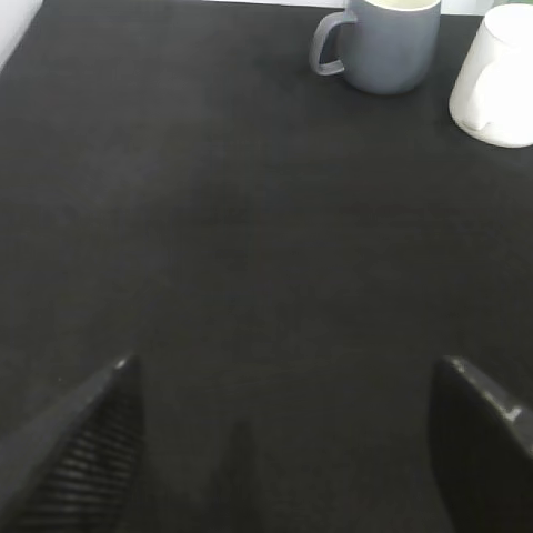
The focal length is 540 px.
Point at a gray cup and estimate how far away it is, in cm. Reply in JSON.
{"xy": [386, 36], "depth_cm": 45.7}
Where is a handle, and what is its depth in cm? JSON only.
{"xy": [324, 69], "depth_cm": 49.7}
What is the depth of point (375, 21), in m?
0.448
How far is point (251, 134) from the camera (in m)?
0.458
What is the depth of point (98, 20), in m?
0.575
